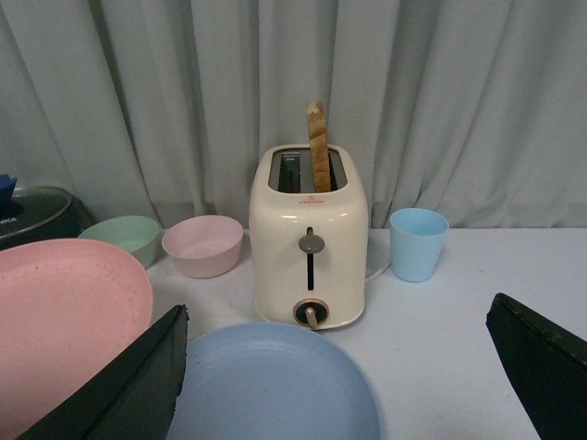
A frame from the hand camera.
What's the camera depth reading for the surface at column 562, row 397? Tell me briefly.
Roughly 7.3 centimeters.
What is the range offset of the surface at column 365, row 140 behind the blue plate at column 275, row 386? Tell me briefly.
Looks like 15.0 centimeters.
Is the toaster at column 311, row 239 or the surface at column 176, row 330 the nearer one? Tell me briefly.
Looks like the surface at column 176, row 330.
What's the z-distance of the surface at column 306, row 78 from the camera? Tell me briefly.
Depth: 48.5 centimeters.
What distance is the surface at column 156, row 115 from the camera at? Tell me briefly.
52.5 centimeters from the camera.
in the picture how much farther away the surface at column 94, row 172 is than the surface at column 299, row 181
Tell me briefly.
The surface at column 94, row 172 is farther by 14.1 centimeters.
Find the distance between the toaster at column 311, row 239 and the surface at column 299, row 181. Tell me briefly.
Roughly 10.7 centimeters.
